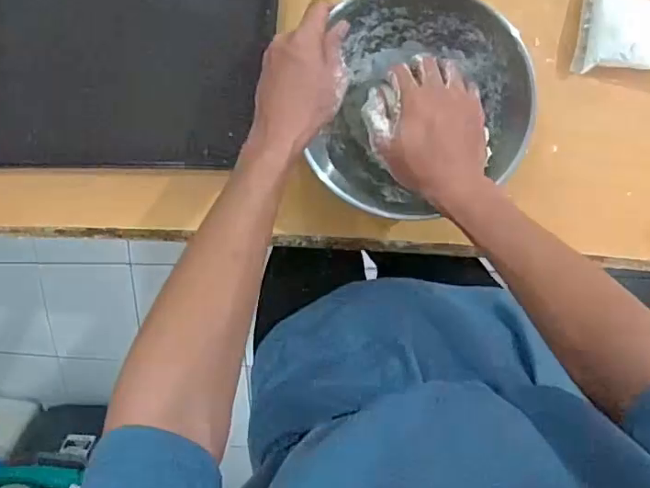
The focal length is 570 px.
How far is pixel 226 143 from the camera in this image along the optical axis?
0.55 m

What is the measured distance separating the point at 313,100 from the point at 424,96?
0.10m

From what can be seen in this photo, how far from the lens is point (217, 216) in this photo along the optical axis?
408mm

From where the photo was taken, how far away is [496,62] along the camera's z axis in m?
0.51

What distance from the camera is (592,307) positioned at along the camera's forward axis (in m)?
0.34

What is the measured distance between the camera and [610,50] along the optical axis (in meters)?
0.49

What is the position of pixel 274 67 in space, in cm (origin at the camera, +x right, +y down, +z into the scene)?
(-4.6, -15.0, 46.7)

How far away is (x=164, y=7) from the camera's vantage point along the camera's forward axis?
0.52m

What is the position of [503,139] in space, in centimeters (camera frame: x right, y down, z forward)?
(17.4, -10.6, 53.3)

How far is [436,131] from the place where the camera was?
0.47 meters

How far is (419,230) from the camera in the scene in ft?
2.00

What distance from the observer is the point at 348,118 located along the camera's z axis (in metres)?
0.56

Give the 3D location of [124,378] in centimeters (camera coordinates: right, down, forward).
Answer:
(-12.2, 7.7, 31.7)
